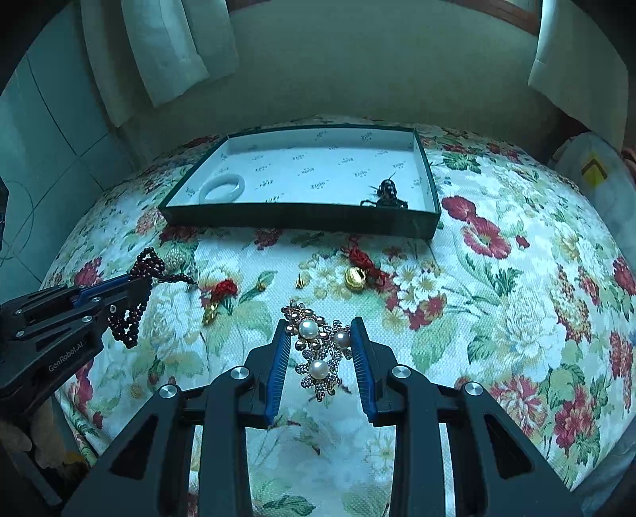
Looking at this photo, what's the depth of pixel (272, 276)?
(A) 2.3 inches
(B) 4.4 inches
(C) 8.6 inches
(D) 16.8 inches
(C) 8.6 inches
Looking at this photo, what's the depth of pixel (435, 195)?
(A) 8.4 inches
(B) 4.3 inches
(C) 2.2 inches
(A) 8.4 inches
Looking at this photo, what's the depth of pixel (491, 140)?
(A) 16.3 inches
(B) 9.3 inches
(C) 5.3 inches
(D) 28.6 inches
(A) 16.3 inches
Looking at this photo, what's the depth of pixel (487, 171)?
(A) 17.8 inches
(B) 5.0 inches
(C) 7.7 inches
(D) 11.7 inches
(D) 11.7 inches
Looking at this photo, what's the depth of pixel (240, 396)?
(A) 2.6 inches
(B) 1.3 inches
(A) 2.6 inches
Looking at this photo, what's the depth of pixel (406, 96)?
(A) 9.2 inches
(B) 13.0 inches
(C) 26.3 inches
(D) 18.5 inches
(D) 18.5 inches
